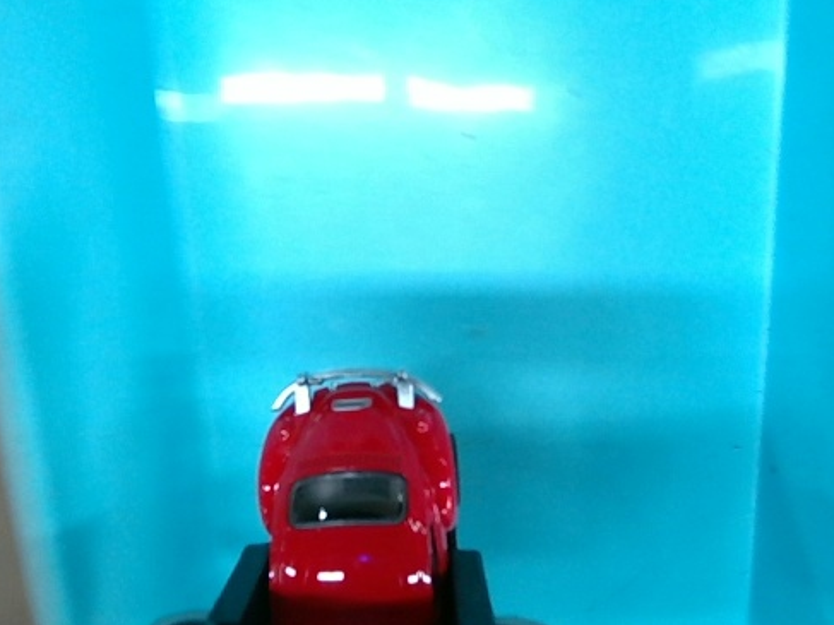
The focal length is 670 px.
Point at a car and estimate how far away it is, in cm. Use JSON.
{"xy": [358, 473], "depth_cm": 13.9}
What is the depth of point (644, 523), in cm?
26.7
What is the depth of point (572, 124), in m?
0.24
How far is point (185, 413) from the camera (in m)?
0.26
